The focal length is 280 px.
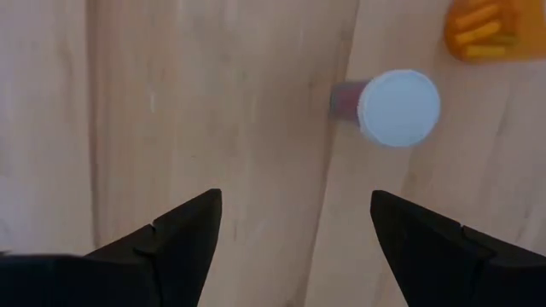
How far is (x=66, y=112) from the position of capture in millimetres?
147

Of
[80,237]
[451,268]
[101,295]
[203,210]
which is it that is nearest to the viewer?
[101,295]

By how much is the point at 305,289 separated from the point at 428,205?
0.097 m

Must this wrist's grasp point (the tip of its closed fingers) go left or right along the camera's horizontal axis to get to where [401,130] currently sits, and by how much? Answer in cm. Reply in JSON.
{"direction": "right", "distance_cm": 3.3}

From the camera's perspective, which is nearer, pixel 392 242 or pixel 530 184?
pixel 392 242

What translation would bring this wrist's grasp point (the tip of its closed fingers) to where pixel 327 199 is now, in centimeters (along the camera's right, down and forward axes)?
(2.2, 0.7, 5.9)

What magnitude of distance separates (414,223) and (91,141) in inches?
6.37

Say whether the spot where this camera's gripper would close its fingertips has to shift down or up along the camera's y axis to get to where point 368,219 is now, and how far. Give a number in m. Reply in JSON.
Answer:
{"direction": "down", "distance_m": 0.021}

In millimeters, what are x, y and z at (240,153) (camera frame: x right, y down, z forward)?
(-20, -1, 158)

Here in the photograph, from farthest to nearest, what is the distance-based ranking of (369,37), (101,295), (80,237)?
(80,237), (369,37), (101,295)

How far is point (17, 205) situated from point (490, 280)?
0.722 ft

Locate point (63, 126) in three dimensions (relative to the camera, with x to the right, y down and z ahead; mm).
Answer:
(-115, -16, 149)

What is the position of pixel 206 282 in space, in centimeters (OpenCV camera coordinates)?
(-4.4, 8.3, 18.0)

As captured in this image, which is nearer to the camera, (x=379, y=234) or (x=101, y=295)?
(x=101, y=295)

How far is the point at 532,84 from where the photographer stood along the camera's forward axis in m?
0.157

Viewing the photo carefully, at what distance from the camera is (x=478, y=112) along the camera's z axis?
6.29 inches

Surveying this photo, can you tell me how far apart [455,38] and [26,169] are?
0.801ft

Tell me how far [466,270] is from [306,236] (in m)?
0.118

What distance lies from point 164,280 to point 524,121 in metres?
0.207

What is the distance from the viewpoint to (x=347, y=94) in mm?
127

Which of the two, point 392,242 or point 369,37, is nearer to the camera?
point 392,242

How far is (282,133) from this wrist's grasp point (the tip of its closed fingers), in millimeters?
57

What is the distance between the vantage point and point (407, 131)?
0.094 m

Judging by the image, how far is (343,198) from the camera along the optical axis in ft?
0.556

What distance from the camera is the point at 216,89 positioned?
149 millimetres

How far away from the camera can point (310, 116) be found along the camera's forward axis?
0.509 ft

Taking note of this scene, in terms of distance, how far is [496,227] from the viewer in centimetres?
18.1
